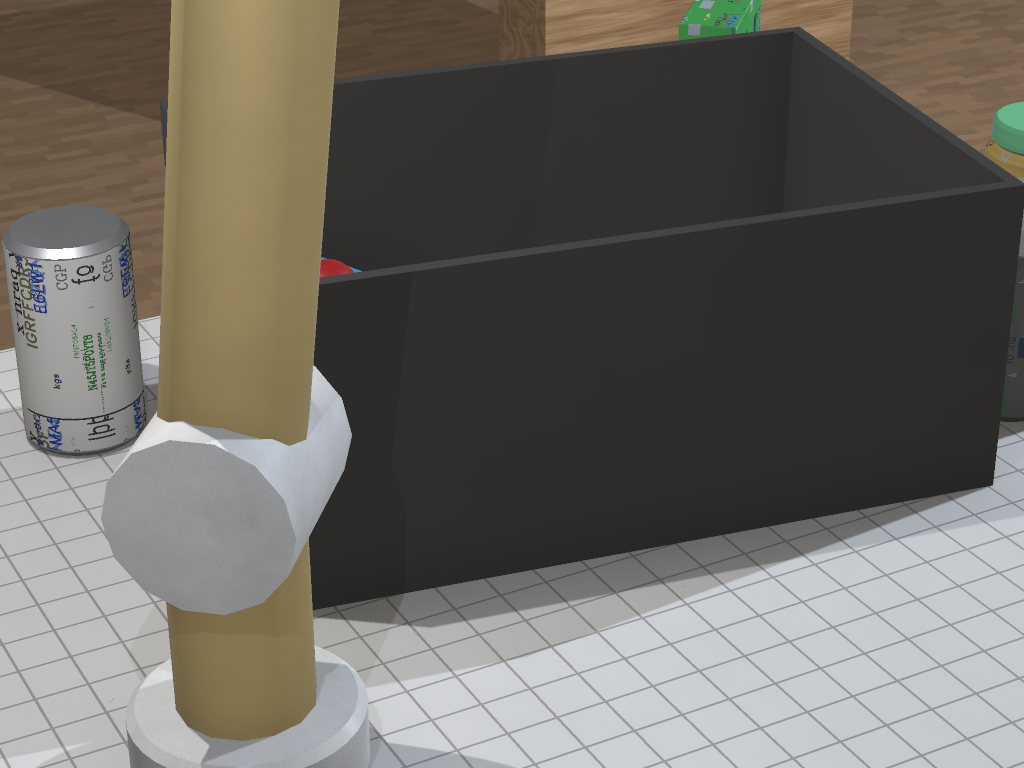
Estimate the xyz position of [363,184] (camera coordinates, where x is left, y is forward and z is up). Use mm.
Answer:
(84, 1246, 113)

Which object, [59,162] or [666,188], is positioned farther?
[59,162]

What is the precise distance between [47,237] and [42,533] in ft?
0.508

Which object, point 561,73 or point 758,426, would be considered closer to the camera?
point 758,426

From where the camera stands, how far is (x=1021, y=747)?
3.141ft

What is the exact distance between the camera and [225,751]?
0.900 metres

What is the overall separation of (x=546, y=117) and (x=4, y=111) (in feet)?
7.556

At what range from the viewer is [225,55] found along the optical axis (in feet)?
2.519

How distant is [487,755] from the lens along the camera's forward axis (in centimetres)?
95.4

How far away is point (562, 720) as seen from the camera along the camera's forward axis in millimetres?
976

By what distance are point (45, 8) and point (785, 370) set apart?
3010 millimetres

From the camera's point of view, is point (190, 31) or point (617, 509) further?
point (617, 509)

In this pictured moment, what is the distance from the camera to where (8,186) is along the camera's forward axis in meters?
3.135

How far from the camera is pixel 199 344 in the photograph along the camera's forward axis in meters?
0.823

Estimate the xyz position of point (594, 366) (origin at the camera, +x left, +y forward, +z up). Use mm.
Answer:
(-39, 1046, 8)

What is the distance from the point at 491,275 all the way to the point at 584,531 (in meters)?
0.153

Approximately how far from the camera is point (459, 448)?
1.042m
